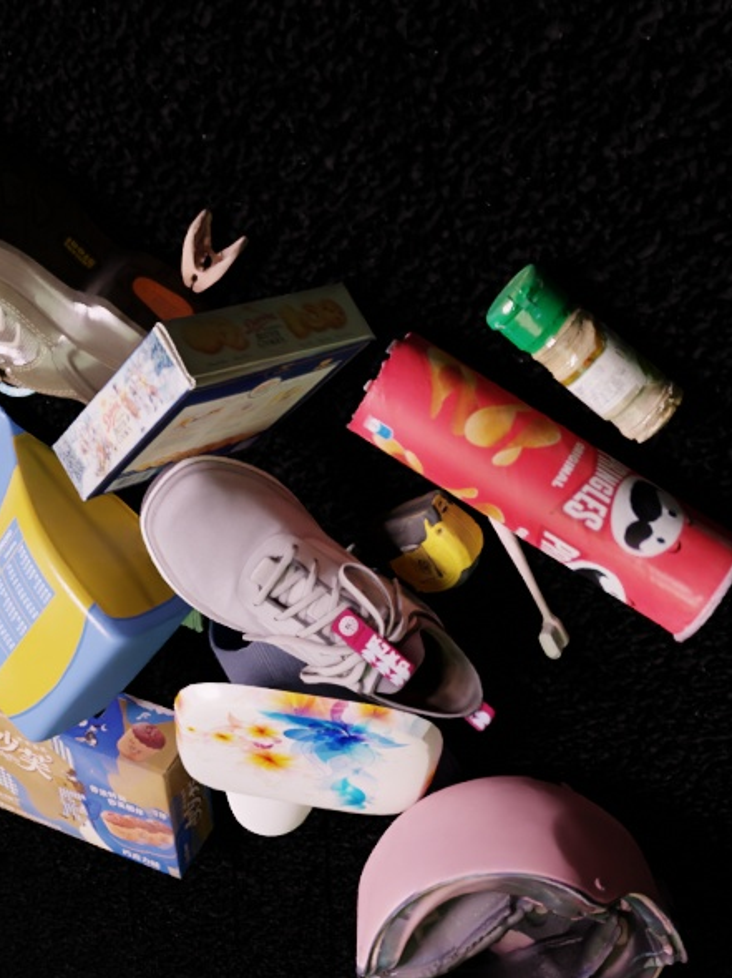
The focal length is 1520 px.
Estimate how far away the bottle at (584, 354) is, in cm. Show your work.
Edge pixels: (503, 288), (665, 424)
Physical size across the view ≈ 11.5 cm
Size in the image = √((665 − 503)² + (424 − 288)²) = 212 px
Distance = focal length × physical size ÷ size in the image = 1520 × 11.5 ÷ 212 = 82.5 cm
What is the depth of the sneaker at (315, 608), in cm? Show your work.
Edge pixels: (168, 470), (478, 729)
Physical size across the view ≈ 25.2 cm
Size in the image = √((478 − 168)² + (729 − 470)²) = 404 px
Distance = focal length × physical size ÷ size in the image = 1520 × 25.2 ÷ 404 = 94.8 cm
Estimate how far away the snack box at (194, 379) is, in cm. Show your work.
Edge pixels: (52, 448), (370, 327)
Physical size across the view ≈ 20.0 cm
Size in the image = √((370 − 52)² + (448 − 327)²) = 340 px
Distance = focal length × physical size ÷ size in the image = 1520 × 20.0 ÷ 340 = 89.4 cm
